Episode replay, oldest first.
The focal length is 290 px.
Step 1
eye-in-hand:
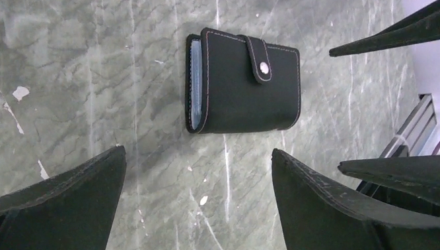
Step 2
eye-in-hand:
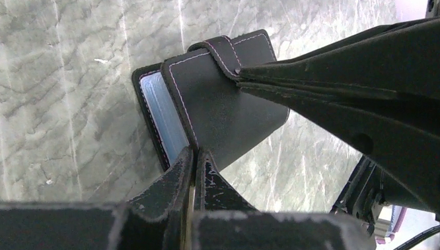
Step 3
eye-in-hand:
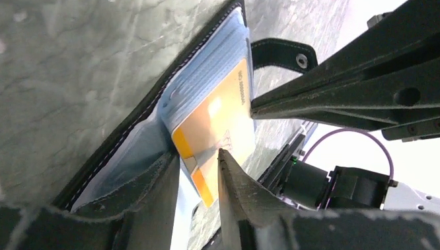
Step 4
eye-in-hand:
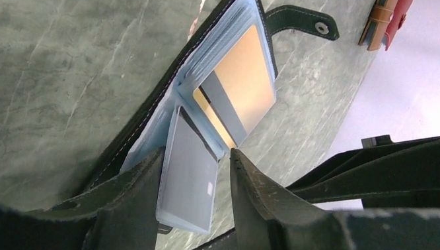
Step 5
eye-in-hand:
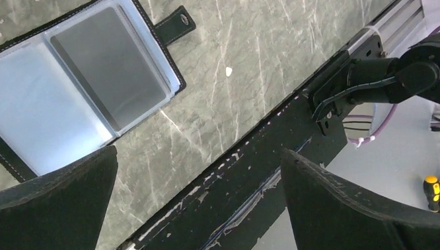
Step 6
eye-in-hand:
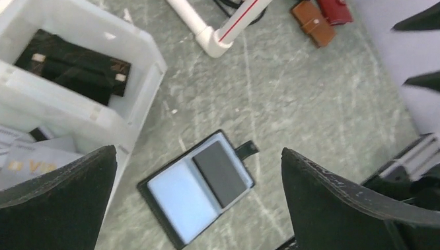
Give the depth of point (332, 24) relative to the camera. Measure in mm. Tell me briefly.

It's about 663mm away.

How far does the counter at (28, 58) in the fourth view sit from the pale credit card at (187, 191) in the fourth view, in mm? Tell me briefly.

Approximately 108mm.

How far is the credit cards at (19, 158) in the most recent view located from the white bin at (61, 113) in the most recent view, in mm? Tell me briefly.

Just about 78mm.

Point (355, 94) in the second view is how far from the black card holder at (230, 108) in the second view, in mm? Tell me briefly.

I'd say 76mm.

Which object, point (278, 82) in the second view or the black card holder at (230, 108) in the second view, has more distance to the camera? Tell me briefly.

That would be the black card holder at (230, 108) in the second view.

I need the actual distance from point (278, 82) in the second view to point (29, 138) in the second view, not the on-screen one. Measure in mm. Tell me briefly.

Roughly 116mm in a straight line.

